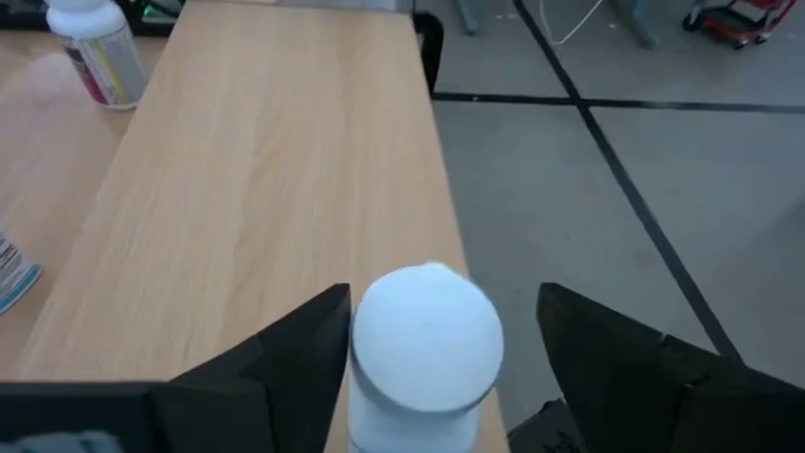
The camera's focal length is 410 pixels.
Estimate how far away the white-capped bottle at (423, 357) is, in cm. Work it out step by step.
Real size ≈ 3.4 cm
Opposite edges: (350, 357), (502, 357)
Size in pixels = 502 - 350 = 152 px
Depth = focal length * real size / size in pixels = 410 * 3.4 / 152 = 9.2 cm
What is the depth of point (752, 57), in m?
2.640
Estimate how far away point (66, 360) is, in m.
0.166
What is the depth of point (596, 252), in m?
1.508
